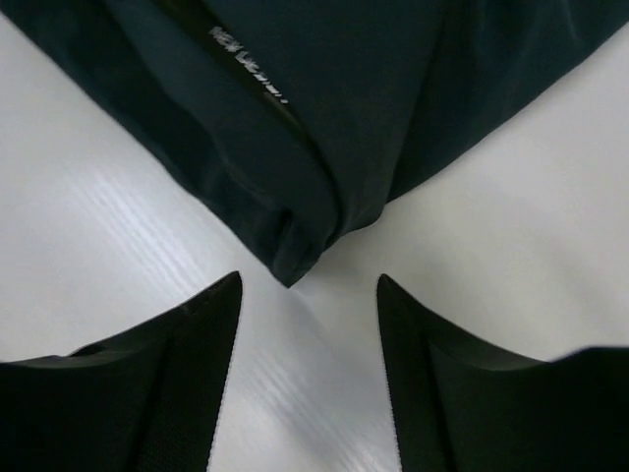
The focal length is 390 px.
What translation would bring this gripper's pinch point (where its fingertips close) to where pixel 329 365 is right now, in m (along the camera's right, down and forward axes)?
(0.009, 0.049, 0.050)

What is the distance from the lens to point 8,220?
198mm

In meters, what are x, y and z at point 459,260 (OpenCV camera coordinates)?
(0.068, 0.013, 0.192)

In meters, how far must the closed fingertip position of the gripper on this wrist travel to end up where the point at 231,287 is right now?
0.030

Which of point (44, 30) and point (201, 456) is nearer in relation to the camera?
point (201, 456)

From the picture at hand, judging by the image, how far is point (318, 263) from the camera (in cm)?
19.5

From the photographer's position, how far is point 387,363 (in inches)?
4.77

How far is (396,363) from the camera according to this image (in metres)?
0.107

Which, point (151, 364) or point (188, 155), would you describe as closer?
point (151, 364)

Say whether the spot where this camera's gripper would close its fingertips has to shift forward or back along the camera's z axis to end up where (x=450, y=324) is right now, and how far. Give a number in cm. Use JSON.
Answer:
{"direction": "back", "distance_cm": 5.3}

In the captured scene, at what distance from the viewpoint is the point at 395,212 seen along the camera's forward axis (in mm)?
191

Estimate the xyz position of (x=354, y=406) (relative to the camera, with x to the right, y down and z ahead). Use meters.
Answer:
(0.016, 0.091, 0.201)

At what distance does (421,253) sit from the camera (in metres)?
0.192

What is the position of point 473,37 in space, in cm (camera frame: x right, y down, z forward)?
(6.6, -8.6, 16.9)

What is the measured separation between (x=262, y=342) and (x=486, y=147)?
14.8cm

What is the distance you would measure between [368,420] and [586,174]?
0.165 metres

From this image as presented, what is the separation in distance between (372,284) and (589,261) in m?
0.108

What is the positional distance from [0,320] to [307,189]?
0.192m

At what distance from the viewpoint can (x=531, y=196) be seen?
188 millimetres

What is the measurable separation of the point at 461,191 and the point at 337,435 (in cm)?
14.2

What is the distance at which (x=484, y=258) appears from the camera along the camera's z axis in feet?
0.628

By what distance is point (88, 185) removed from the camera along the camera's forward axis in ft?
0.638

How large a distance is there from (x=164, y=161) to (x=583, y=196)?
0.205m

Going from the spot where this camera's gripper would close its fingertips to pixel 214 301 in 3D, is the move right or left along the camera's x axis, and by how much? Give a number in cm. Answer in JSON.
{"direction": "left", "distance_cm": 2.6}

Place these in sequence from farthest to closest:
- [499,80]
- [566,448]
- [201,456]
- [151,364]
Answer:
[499,80] → [201,456] → [151,364] → [566,448]

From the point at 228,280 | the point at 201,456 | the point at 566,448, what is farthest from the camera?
the point at 228,280

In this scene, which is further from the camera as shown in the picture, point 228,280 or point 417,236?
point 417,236
